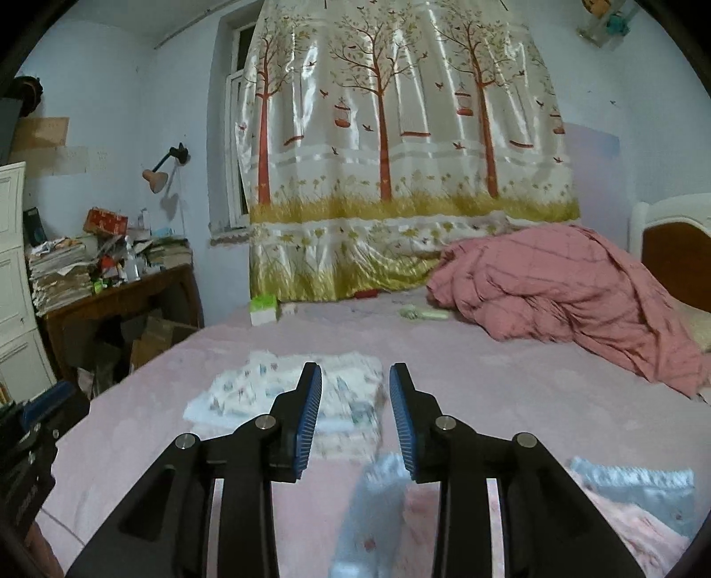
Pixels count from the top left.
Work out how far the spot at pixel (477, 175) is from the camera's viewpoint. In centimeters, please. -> 86.9 cm
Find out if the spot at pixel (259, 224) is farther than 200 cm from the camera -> no
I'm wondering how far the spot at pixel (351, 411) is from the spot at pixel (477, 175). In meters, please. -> 0.914 m
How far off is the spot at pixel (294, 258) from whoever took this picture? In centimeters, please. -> 105.5 cm
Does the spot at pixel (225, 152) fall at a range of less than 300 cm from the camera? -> yes
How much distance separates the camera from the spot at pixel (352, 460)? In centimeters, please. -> 36.5 cm
